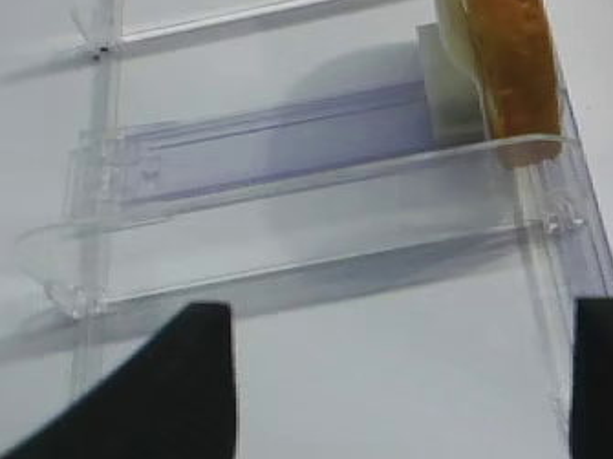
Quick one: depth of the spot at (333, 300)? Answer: 30.7cm
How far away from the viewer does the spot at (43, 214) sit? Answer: 35.2cm
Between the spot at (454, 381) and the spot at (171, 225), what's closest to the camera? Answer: the spot at (454, 381)
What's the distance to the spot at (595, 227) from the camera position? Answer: 29.5cm
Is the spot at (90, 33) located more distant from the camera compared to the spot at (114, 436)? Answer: yep
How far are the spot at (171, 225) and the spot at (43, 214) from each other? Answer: 5.2cm
